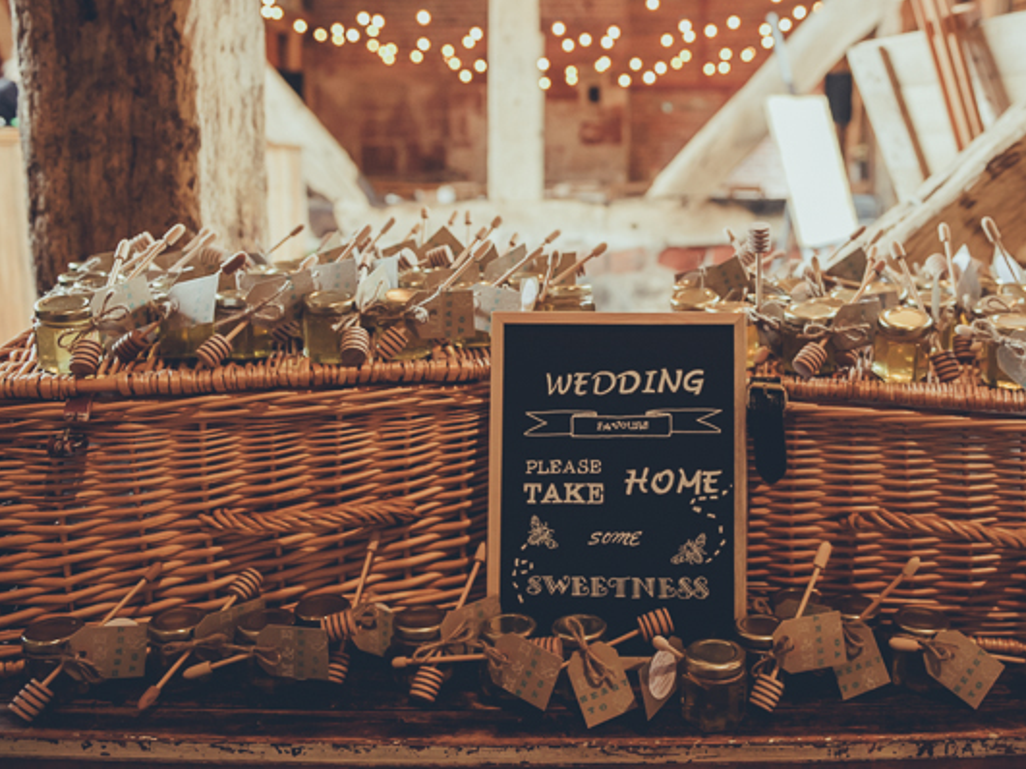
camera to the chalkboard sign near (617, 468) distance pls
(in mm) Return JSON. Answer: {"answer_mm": 702}
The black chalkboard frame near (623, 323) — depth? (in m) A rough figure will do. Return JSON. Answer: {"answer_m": 0.70}
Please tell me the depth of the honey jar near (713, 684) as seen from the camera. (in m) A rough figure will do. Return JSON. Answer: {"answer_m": 0.63}
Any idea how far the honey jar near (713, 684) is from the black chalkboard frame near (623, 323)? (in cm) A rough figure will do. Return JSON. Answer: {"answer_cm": 23}
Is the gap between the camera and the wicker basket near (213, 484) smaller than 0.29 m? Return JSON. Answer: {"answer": false}
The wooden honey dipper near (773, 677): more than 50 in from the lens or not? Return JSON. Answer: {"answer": false}
